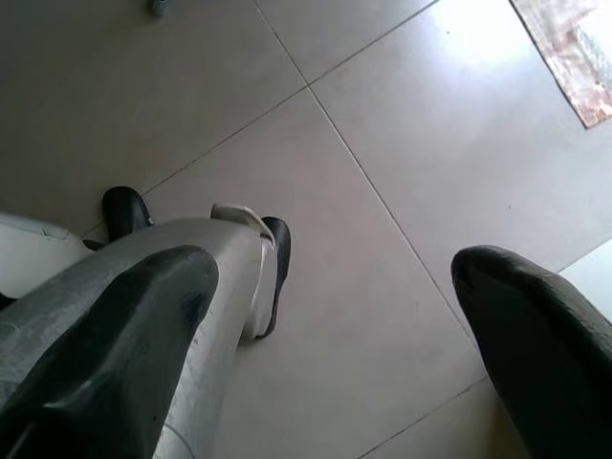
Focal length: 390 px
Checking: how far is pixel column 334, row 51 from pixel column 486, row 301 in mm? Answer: 615
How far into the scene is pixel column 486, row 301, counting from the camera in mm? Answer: 88
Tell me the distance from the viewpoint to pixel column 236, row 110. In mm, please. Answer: 628
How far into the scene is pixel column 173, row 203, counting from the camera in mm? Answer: 634
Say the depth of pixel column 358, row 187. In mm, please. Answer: 643
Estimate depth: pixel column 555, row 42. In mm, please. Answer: 634
